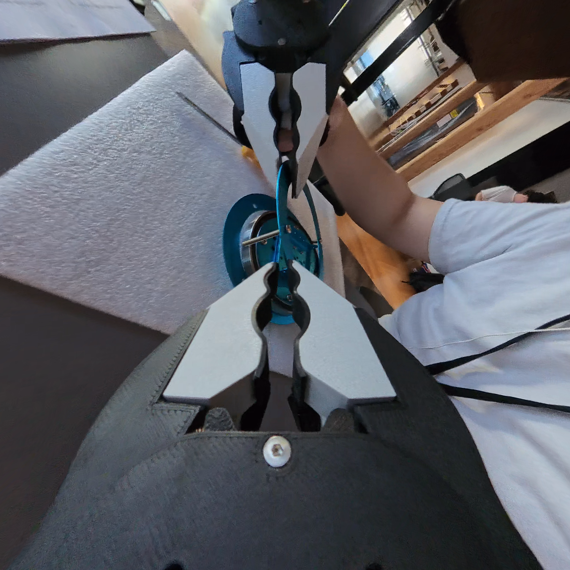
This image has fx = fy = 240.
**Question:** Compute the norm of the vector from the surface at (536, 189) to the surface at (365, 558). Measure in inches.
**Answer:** 252.1 inches

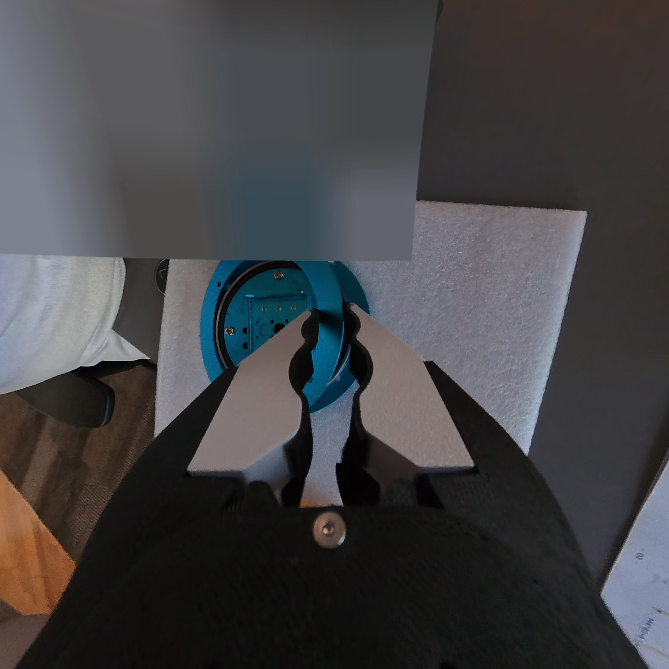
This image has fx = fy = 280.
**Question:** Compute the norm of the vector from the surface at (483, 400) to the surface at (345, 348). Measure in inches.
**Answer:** 3.5 inches

